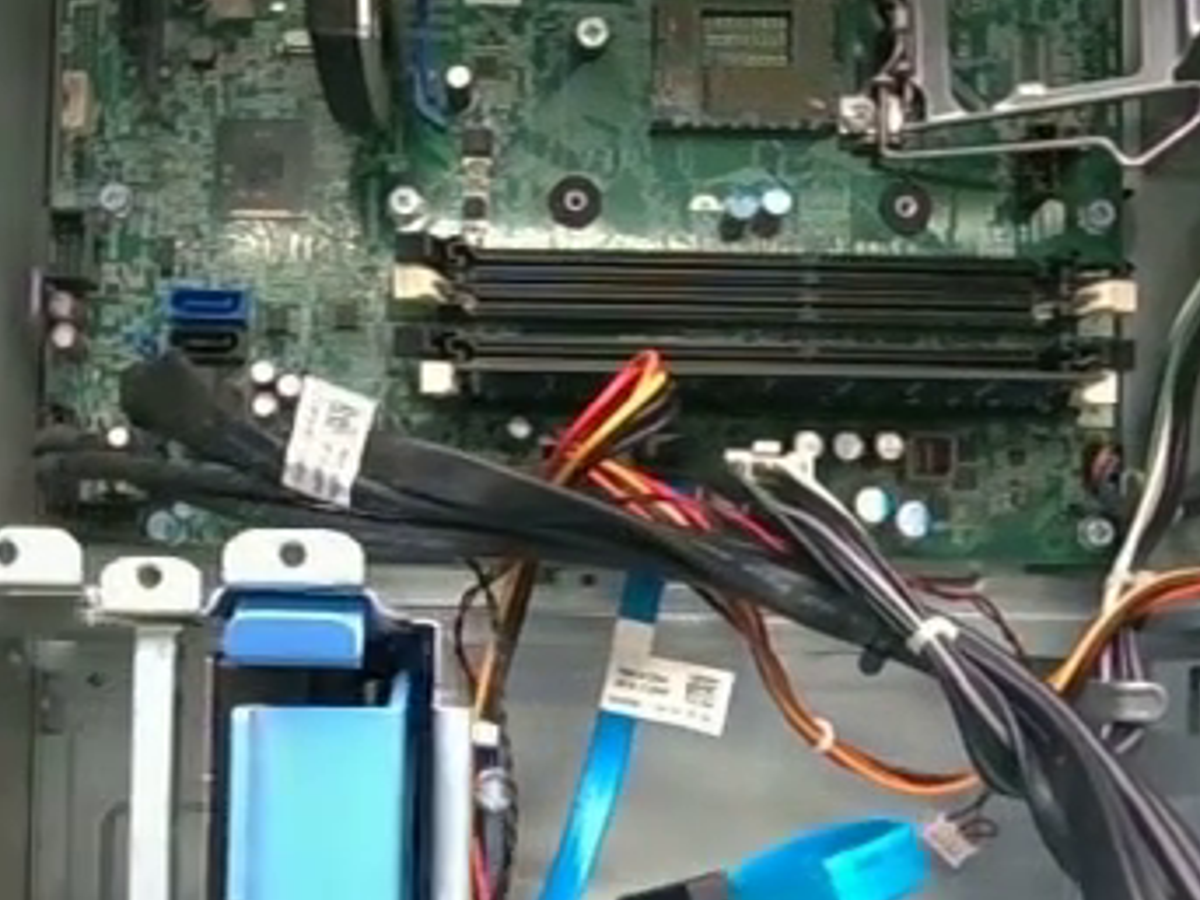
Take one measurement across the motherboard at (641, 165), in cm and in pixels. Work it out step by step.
Physical size ≈ 24.3 cm
Endpoints: (55, 148), (1122, 180)
Size in pixels = √((1122 - 55)² + (180 - 148)²) = 1067 px
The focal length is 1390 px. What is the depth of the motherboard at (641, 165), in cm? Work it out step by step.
Depth = focal length × physical size / size in pixels = 1390 × 24.3 / 1067 = 31.7 cm
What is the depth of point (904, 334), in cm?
30.6
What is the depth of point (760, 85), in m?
0.313
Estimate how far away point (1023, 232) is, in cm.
31.3
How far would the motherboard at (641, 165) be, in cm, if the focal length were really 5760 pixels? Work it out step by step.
Depth = focal length × physical size / size in pixels = 5760 × 24.3 / 1067 = 131.2 cm
